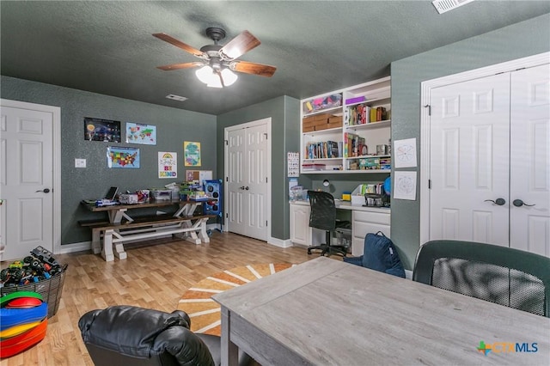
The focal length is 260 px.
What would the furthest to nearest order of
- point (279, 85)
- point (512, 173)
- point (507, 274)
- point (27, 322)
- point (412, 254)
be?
point (279, 85) > point (412, 254) > point (512, 173) > point (27, 322) > point (507, 274)

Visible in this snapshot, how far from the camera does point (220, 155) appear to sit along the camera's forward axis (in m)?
5.52

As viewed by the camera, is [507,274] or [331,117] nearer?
[507,274]

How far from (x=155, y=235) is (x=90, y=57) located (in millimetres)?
2536

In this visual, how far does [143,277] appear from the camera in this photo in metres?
2.98

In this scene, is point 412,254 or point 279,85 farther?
point 279,85

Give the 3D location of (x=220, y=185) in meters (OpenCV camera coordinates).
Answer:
(-1.12, 0.04, 5.41)

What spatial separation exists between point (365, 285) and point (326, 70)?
2.82m

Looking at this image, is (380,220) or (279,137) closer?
(380,220)

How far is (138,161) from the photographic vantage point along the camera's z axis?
4609 millimetres

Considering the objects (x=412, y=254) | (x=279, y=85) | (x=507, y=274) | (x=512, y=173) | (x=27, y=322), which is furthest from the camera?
(x=279, y=85)

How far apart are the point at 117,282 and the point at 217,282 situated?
1.08m

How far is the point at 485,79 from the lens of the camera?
8.00 ft

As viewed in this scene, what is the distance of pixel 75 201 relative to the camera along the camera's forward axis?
13.2 feet

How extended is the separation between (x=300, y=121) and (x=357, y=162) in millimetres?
1238

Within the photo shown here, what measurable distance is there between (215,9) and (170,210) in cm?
377

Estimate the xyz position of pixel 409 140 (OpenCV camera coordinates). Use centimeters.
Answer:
(147, -47, 289)

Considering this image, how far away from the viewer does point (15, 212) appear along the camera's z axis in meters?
3.56

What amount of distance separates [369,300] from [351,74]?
3060 millimetres

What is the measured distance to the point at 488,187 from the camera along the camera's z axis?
2441mm

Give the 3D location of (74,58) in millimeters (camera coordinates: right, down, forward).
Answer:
(-2191, -1356, 2887)

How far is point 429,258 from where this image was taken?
46.1 inches

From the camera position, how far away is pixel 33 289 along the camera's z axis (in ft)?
6.63
